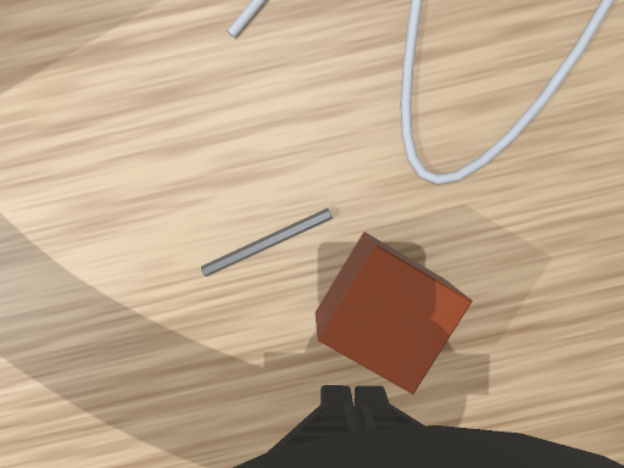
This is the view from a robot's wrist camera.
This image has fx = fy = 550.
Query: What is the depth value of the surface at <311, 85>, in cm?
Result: 30.7
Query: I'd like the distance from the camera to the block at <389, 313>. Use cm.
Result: 26.7
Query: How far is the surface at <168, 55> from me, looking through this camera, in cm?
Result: 30.4
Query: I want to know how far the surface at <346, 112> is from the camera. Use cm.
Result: 31.0
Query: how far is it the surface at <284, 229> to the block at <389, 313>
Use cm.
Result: 8.1
